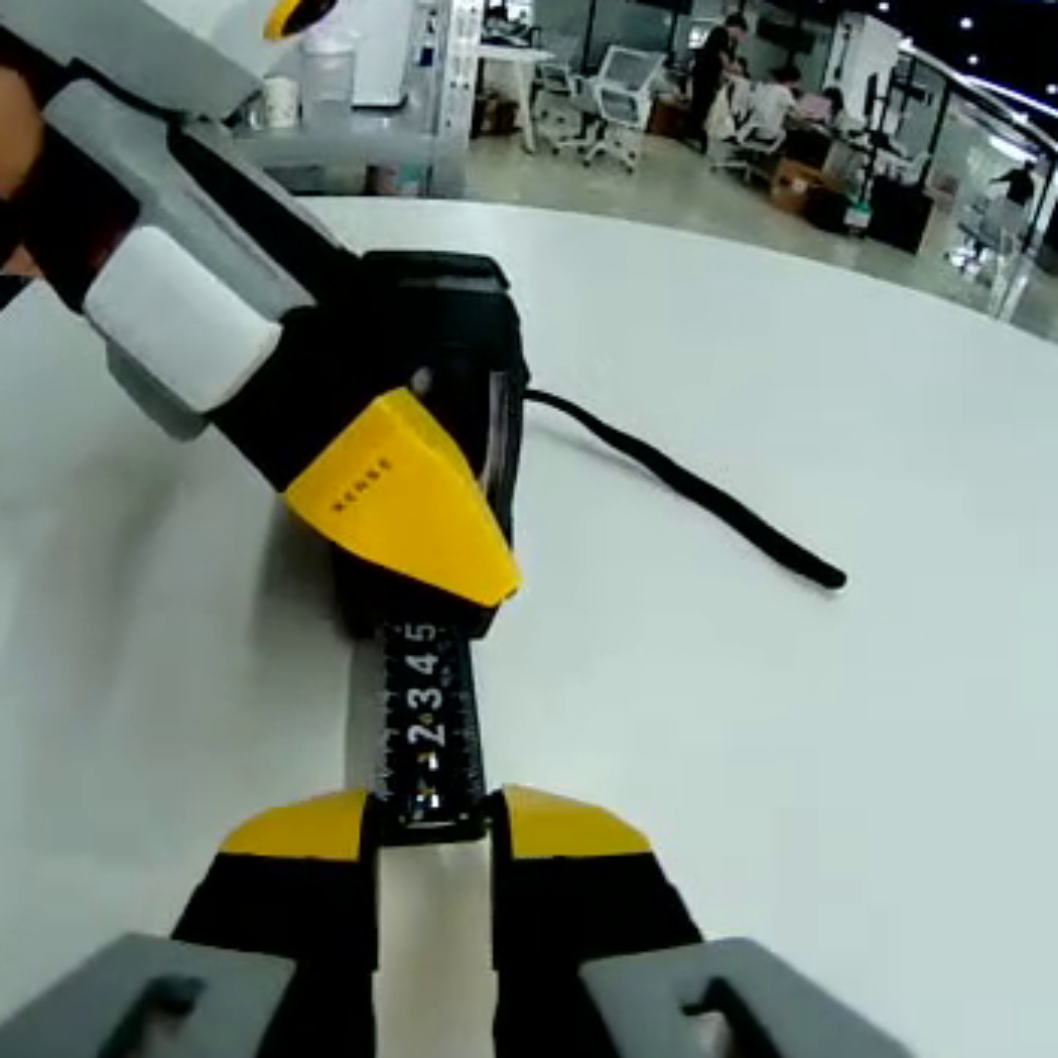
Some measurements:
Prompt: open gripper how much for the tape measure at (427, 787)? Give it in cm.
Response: 2.1

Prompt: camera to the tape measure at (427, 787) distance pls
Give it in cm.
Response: 12.3

